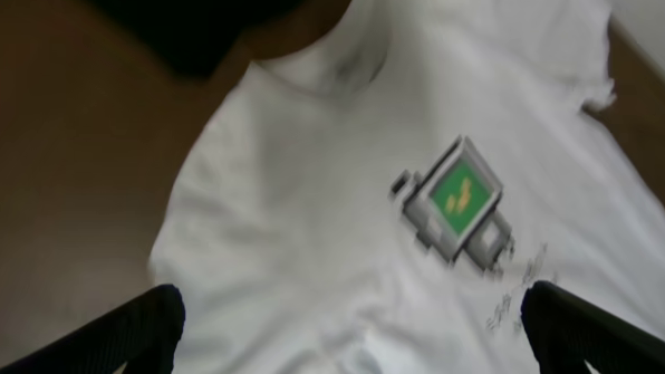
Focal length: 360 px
Q1. Does the white fabric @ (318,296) lie closer than 16in to the tips of the claw?
A1. yes

